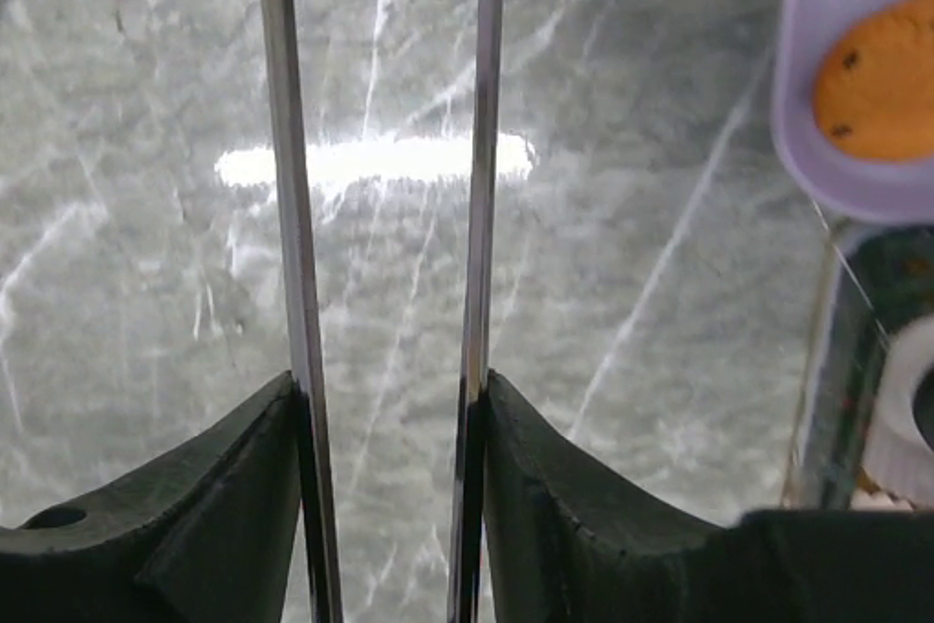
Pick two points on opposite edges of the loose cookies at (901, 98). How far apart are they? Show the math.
True span ≈ 4.0 cm
Edge pixels: (901, 0), (901, 160)
Apparent span = 160 - 0 = 160 px
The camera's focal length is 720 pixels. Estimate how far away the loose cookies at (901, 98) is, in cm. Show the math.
Depth = focal length × true span / apparent span = 720 × 4.0 / 160 = 18.0 cm
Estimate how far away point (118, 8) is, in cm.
23.4
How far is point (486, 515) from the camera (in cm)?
13.0
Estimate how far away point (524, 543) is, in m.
0.084
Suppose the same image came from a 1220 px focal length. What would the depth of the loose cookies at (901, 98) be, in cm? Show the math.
Depth = focal length × true span / apparent span = 1220 × 4.0 / 160 = 30.5 cm
